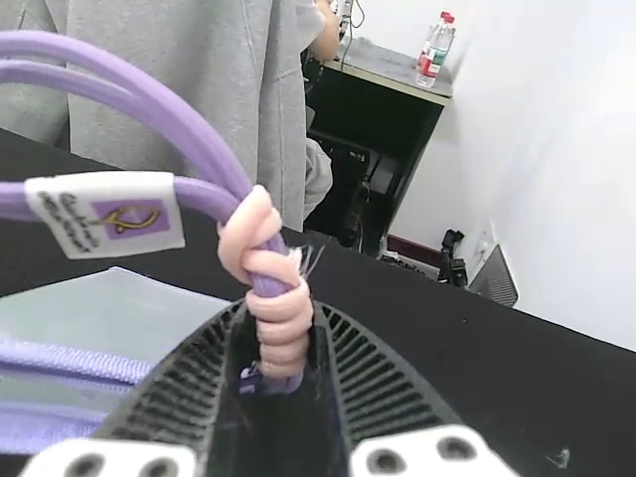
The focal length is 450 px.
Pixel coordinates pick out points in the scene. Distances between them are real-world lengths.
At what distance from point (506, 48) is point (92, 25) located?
1276 mm

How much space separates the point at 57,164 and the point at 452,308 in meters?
0.397

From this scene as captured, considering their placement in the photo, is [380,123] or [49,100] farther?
[380,123]

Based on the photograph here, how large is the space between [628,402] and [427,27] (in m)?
1.535

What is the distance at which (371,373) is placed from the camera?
0.318 ft

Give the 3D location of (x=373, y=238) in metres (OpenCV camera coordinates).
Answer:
(0.235, 0.018, 1.745)

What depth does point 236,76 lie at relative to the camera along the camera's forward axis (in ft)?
2.032

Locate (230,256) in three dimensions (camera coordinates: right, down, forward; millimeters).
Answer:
(-19, 5, 106)

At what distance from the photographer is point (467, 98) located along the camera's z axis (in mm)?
1562

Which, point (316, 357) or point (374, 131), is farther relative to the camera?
point (374, 131)

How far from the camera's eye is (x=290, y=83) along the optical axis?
66.7cm

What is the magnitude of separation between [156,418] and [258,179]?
66.7 centimetres

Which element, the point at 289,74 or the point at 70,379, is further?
the point at 289,74

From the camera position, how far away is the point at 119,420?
80mm

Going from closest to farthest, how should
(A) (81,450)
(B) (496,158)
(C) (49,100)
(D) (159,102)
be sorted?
(A) (81,450) < (D) (159,102) < (C) (49,100) < (B) (496,158)

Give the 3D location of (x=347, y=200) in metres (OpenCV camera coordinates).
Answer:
(0.127, -0.124, 1.637)

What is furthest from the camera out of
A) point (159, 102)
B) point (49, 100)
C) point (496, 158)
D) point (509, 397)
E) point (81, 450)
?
point (496, 158)

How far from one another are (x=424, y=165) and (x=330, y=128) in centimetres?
38.5

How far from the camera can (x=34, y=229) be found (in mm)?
360

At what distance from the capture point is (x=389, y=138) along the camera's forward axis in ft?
5.223

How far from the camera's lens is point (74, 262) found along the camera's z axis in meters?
0.343

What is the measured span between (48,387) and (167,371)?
0.126 m

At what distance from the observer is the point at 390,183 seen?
1689 millimetres
